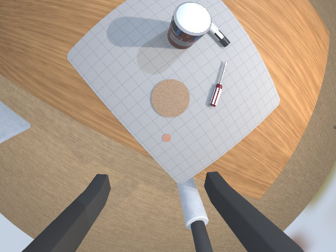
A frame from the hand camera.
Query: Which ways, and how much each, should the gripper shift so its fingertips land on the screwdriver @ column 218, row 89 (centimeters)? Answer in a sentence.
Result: The move is 15.5cm right, 4.6cm up and 26.1cm forward.
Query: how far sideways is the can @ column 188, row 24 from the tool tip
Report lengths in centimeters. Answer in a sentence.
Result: It comes to 5.5cm right.
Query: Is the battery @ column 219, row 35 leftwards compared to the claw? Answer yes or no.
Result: No.
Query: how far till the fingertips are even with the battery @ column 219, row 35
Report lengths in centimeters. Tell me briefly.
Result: About 26.0cm.
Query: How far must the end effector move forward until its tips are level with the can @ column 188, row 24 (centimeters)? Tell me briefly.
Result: Something like 15.8cm.
